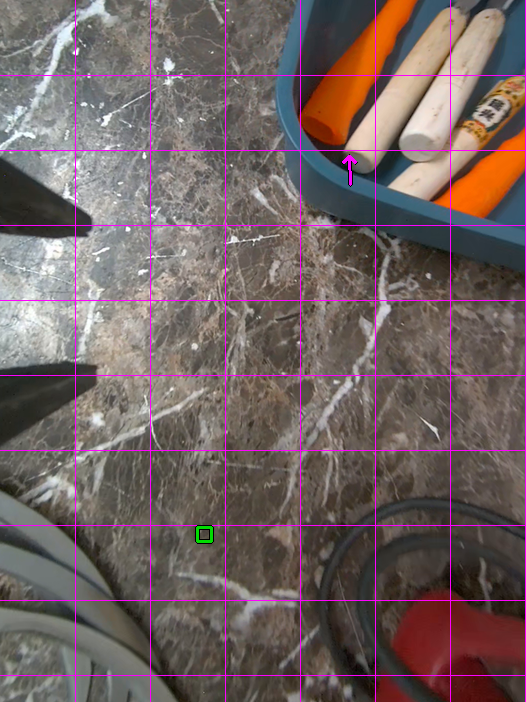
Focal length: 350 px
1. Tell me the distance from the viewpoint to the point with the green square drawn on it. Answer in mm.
226
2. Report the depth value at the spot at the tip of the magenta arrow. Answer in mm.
204
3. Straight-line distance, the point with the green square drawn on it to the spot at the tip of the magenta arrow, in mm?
248
